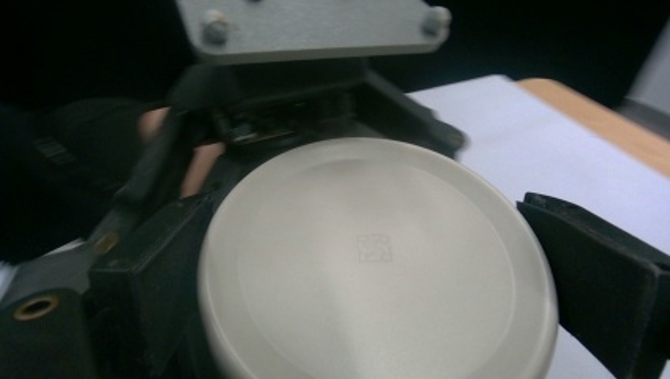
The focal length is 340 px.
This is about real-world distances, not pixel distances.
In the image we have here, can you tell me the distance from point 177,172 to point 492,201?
0.324ft

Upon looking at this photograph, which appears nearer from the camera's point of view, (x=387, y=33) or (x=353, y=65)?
(x=387, y=33)

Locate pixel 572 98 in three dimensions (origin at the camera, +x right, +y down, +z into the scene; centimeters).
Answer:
(36.7, -13.9, 52.4)

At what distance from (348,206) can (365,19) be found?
48 millimetres

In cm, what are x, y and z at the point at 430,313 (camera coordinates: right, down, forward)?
(1.9, 2.5, 6.8)

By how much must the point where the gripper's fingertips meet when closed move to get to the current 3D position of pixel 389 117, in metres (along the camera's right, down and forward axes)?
(0.013, -0.035, 0.026)

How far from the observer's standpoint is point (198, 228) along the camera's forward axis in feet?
0.250

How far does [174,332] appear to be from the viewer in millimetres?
68

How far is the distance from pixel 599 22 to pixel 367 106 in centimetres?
134.0

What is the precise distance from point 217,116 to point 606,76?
1592mm

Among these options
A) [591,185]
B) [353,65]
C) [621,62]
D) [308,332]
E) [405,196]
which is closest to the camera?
[308,332]

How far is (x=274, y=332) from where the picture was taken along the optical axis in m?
0.064

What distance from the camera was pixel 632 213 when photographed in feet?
1.115

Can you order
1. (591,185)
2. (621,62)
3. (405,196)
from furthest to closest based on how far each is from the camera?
(621,62), (591,185), (405,196)

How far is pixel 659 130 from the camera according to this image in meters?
1.495

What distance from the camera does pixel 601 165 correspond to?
15.55 inches

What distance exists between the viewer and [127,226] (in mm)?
100

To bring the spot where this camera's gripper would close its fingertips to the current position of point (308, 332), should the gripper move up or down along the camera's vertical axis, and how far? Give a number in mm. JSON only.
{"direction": "down", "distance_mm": 20}

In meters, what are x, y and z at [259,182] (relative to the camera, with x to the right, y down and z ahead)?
(-0.018, -0.002, 0.085)

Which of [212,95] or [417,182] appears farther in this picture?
[212,95]

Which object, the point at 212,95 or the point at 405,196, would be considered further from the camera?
the point at 212,95

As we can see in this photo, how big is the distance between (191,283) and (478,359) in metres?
0.059

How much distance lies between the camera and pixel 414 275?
0.240ft

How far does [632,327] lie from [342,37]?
84 millimetres

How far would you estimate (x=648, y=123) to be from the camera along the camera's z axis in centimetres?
153.1

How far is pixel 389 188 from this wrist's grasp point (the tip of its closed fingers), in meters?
0.026

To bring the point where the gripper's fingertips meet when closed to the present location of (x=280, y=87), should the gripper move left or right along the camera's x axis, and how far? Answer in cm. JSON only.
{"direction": "left", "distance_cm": 2.5}
